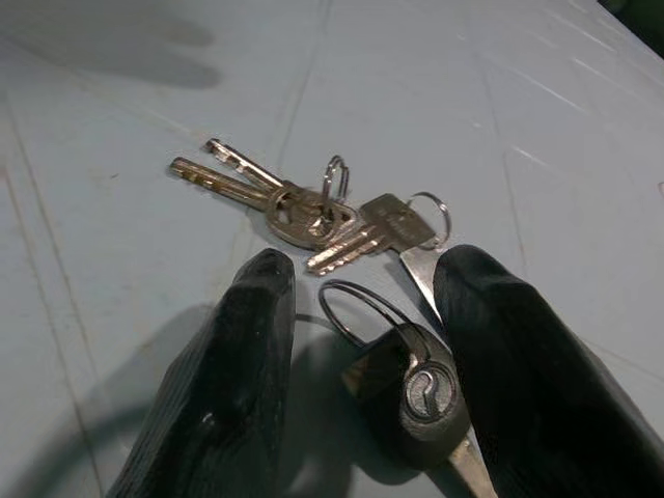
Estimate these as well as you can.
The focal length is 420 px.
* **the point at (385,472) z distance from camera:** 10 cm
* **the point at (577,268) camera range:** 18 cm
* **the point at (229,76) depth value:** 17 cm
* **direct distance the point at (385,472)–the point at (30,217):** 11 cm
* **viewer distance to the point at (325,164):** 16 cm
* **farther one between the point at (30,217) and the point at (653,242):** the point at (653,242)
* **camera-to-point at (81,467) distance:** 8 cm
